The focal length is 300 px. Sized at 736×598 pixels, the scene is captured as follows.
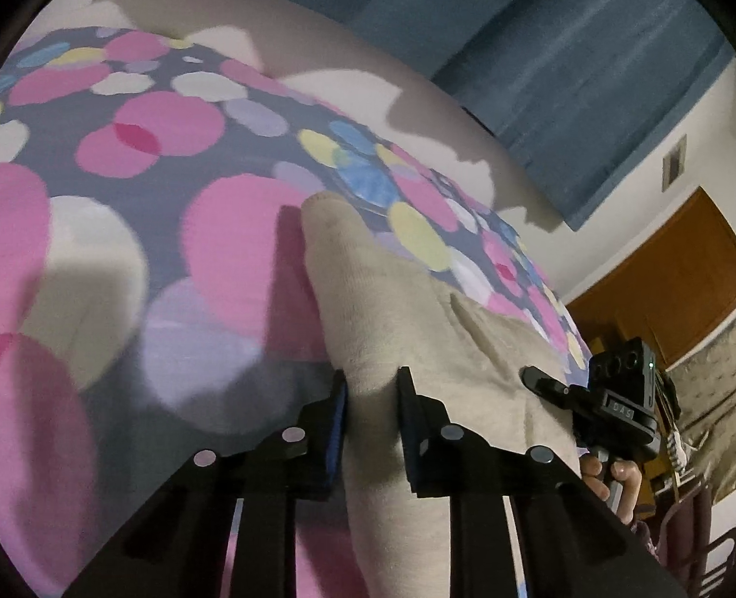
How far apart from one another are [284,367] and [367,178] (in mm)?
291

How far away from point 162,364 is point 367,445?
97 mm

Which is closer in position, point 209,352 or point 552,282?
point 209,352

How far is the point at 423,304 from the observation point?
20.1 centimetres

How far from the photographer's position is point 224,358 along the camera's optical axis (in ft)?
0.422

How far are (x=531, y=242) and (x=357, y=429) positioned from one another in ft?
4.331

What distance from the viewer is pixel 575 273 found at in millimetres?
1643

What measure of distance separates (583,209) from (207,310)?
1.206m

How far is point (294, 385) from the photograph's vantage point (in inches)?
5.80

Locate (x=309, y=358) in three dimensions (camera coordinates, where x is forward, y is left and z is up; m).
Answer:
(0.164, 0.034, -0.034)

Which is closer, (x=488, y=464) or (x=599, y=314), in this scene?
(x=488, y=464)

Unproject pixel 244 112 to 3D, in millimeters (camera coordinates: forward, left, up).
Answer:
(270, 144, 216)

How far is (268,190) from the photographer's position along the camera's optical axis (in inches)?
8.97

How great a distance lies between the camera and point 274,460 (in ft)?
0.226

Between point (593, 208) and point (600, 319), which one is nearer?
point (593, 208)

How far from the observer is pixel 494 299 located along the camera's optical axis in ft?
1.308

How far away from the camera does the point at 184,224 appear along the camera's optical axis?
15.8 cm
